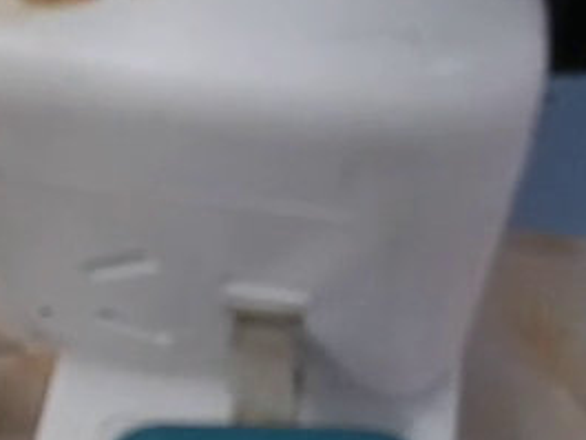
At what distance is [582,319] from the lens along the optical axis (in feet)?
0.565

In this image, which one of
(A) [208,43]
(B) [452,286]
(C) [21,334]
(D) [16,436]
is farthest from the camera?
(D) [16,436]

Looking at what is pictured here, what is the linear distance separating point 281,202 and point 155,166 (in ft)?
0.035

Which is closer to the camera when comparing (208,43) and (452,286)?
(208,43)

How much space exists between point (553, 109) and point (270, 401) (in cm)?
4.1

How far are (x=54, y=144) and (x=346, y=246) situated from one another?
26mm

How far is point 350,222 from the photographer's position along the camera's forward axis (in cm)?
9.2

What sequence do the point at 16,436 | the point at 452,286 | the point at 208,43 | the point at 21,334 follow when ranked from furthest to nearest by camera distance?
the point at 16,436 → the point at 21,334 → the point at 452,286 → the point at 208,43

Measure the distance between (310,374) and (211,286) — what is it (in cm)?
2.2

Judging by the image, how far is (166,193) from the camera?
9.2 cm

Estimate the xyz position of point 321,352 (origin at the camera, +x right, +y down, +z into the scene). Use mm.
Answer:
(3, 14, 116)

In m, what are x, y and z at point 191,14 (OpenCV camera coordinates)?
(-0.007, -0.015, 0.082)

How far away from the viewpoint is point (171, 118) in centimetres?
8.3

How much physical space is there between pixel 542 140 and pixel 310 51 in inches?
1.78

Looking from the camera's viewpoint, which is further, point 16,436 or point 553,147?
point 16,436

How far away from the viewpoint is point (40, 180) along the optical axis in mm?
93

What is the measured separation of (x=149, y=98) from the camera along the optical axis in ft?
0.270

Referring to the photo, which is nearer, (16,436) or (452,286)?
(452,286)

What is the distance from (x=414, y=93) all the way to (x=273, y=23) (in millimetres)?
12

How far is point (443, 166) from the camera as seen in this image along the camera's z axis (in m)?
0.085

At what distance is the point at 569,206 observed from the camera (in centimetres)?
12.8

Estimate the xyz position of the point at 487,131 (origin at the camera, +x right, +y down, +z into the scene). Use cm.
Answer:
(1.4, -0.7, 8.3)

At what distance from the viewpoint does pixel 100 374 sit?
5.15 inches
